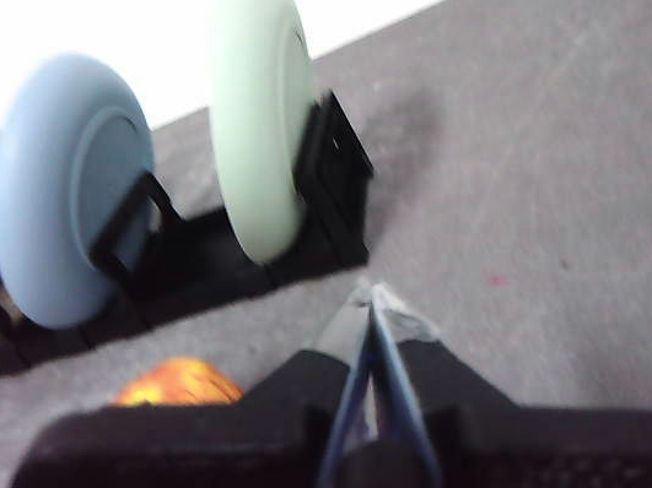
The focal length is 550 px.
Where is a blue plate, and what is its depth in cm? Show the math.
Location: (74, 144)
Edge pixels: (24, 313), (103, 65)
Size in pixels = √((103 − 24)² + (313 − 65)²) = 260 px
Real size ≈ 17.8 cm
Depth = focal length × real size ÷ size in pixels = 550 × 17.8 ÷ 260 = 37.7 cm
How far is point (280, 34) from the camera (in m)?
0.327
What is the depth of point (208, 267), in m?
0.446
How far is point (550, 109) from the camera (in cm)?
41.8
